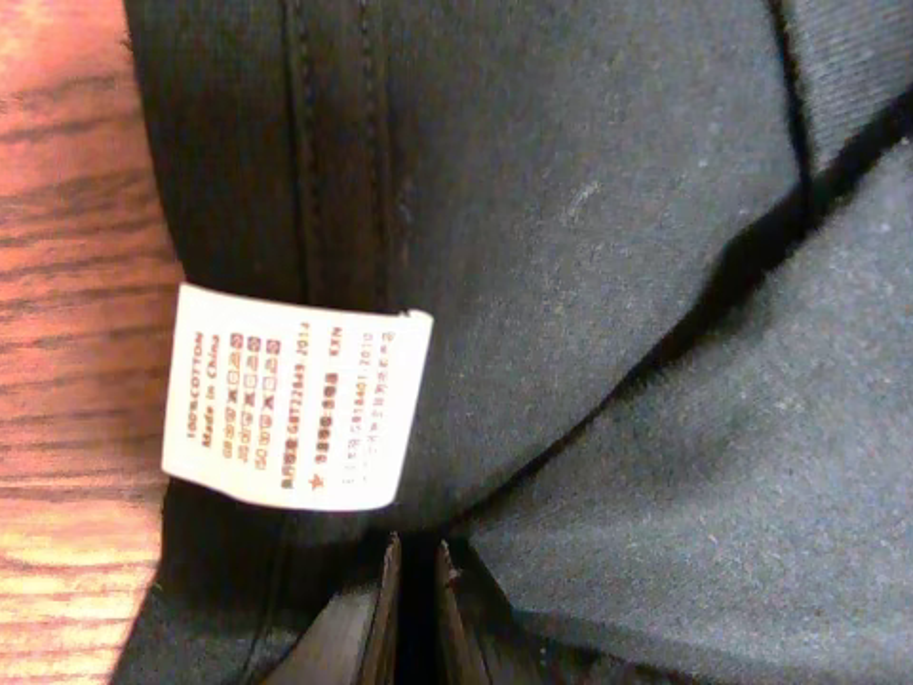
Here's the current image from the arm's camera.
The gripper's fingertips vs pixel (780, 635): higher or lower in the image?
The gripper's fingertips are higher in the image.
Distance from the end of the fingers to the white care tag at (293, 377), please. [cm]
That's about 3.8 centimeters.
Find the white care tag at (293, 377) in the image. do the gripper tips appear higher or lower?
The gripper tips are lower in the image.
